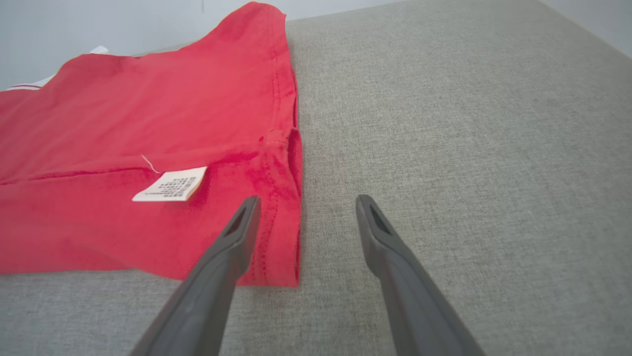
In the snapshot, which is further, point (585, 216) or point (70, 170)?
point (70, 170)

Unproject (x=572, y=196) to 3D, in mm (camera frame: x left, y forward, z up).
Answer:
(-128, 117, 0)

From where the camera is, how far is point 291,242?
0.12 metres

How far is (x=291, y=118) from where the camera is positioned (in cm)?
16.3

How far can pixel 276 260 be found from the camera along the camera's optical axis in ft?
0.38

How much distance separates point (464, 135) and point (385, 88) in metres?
0.07

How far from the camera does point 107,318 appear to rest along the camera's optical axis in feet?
0.38

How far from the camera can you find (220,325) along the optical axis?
0.224 feet

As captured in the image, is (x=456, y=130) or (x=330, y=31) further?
(x=330, y=31)

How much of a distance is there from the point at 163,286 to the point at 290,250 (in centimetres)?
7.0

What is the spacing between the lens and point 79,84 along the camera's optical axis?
9.57 inches

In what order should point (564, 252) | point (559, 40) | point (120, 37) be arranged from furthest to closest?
point (120, 37)
point (559, 40)
point (564, 252)

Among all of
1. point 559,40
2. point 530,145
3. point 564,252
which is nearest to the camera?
point 564,252

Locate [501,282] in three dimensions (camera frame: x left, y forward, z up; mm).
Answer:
(-79, 101, -37)

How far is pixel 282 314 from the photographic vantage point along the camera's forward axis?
0.349 feet

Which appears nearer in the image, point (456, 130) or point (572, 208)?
point (572, 208)

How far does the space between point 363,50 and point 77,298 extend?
10.42 inches

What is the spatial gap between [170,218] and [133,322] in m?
0.05

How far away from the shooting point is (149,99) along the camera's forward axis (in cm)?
20.4

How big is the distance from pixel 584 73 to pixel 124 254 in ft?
1.08

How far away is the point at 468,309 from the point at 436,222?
0.04 meters

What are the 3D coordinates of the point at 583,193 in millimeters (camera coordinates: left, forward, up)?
(-135, 117, 1)

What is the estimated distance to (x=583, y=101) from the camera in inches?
5.94
